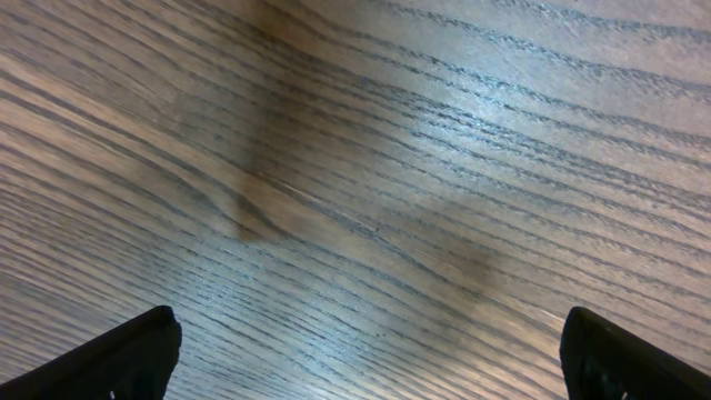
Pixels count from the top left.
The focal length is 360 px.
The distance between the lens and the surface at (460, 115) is 0.111m.
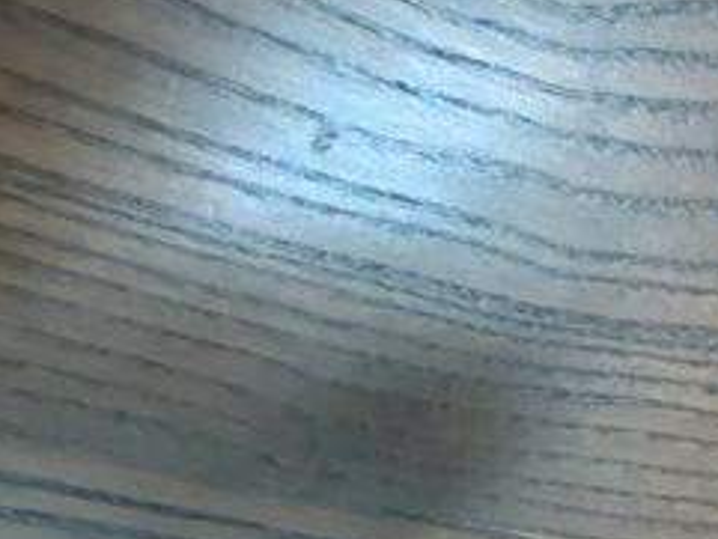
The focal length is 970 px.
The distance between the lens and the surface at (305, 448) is 0.156m.
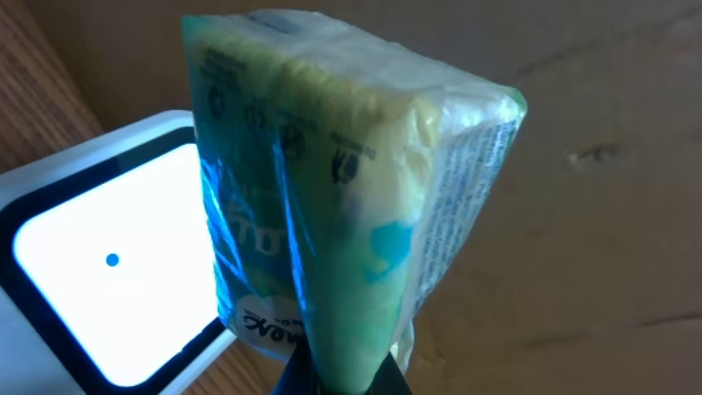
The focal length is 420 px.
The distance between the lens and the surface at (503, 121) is 0.073m.
